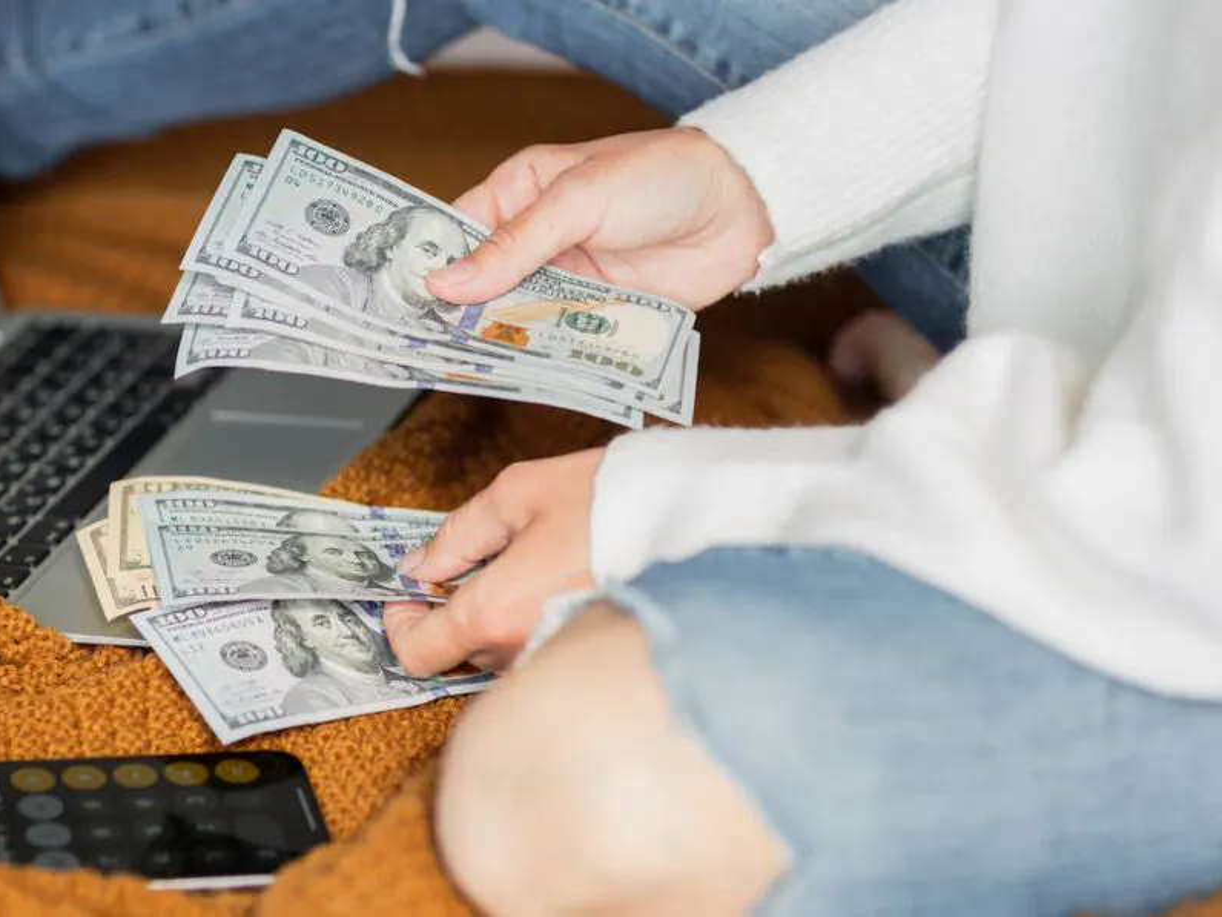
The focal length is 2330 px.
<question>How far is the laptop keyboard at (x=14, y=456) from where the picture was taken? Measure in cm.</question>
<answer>Around 86.5 cm.</answer>
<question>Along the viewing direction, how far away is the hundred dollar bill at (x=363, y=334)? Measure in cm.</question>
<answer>That's 73.4 cm.</answer>
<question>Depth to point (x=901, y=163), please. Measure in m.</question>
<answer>It's 0.792 m away.</answer>
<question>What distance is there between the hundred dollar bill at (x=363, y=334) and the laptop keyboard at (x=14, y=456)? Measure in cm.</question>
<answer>That's roughly 19.1 cm.</answer>
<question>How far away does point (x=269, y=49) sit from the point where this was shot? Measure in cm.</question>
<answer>Approximately 99.5 cm.</answer>
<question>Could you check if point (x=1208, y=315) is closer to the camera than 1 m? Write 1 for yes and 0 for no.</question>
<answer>1</answer>
